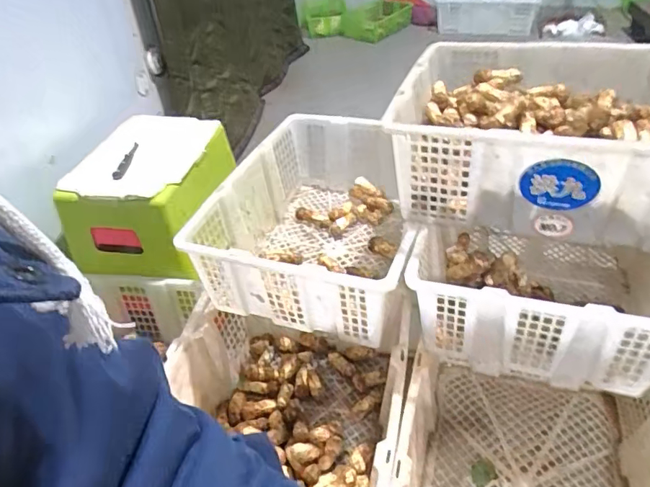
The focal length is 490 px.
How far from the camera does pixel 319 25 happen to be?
8.570 ft

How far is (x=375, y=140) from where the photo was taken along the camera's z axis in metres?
1.08

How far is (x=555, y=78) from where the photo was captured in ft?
2.72

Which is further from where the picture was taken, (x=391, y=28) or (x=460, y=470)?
(x=391, y=28)

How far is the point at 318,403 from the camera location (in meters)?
0.88

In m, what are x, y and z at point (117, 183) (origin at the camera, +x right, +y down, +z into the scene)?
(-0.421, -0.122, 1.000)

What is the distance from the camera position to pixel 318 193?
112.7 centimetres

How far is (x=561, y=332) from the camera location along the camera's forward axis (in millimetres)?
623

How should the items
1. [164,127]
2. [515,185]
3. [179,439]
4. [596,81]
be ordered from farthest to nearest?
[164,127], [596,81], [515,185], [179,439]

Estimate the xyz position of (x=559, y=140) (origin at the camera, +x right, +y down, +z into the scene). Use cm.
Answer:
(28.0, -12.3, 58.8)

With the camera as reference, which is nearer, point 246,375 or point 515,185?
point 515,185

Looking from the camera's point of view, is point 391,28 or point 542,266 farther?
point 391,28

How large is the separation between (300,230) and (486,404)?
0.48 metres

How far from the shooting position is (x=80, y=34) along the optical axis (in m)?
1.21

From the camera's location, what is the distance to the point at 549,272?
0.86 m

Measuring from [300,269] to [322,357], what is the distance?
334 millimetres

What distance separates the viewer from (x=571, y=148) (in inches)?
22.67

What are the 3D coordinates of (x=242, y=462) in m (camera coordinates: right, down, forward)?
(-0.046, 0.121, 0.273)

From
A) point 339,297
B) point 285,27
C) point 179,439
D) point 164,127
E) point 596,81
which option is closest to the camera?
point 179,439

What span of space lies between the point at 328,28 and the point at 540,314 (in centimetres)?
238.1

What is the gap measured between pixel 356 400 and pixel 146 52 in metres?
1.03

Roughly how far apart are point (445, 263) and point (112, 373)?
0.71 metres

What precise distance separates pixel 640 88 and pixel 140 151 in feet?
3.07
